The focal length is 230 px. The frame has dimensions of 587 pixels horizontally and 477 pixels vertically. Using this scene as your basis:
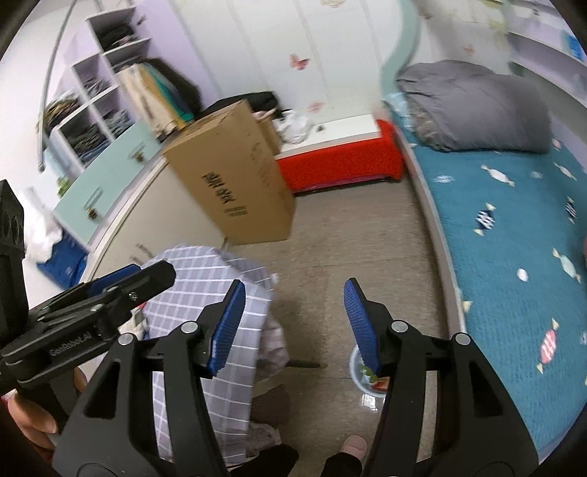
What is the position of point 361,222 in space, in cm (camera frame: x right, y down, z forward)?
(39.7, -2.4, 132.5)

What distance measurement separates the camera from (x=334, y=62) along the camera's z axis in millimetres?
1173

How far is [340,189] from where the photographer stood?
157.0 cm

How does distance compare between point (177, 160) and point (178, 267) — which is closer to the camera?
point (178, 267)

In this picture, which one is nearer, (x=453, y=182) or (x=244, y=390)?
(x=244, y=390)

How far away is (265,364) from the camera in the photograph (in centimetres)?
42.2

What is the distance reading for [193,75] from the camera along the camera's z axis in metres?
1.23

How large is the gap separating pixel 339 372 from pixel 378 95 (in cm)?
164.7

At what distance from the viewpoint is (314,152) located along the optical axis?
52.64 inches

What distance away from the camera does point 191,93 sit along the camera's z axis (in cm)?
124.7

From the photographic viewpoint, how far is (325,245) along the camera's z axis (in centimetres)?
130.6

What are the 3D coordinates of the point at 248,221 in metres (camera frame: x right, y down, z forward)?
(-0.289, -0.026, 1.364)

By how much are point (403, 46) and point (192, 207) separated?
1.69m

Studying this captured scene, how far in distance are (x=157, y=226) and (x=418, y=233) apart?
1.40 m

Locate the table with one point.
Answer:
(219, 294)

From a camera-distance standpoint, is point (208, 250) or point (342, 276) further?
point (342, 276)

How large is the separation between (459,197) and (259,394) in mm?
935

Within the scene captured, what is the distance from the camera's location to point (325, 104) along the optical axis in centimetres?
142.0
